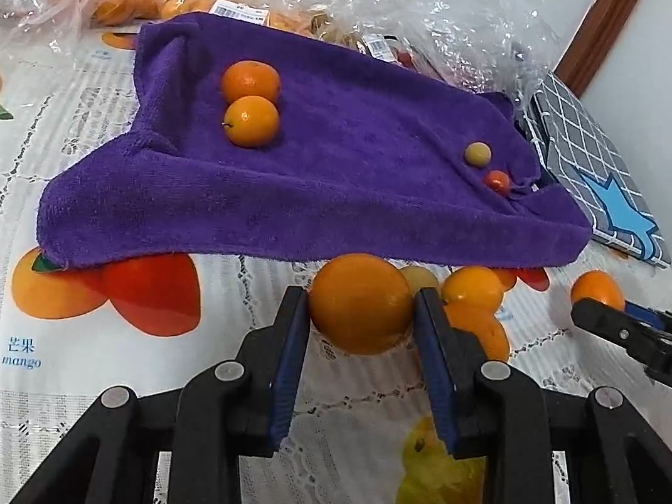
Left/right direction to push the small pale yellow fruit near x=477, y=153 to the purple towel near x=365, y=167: left.
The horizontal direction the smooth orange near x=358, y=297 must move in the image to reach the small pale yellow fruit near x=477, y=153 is right.
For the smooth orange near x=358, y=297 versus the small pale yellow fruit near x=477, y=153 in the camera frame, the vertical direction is down.
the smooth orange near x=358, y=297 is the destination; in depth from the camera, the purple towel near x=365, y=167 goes closer
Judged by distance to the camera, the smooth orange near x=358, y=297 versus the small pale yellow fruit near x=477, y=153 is closer.
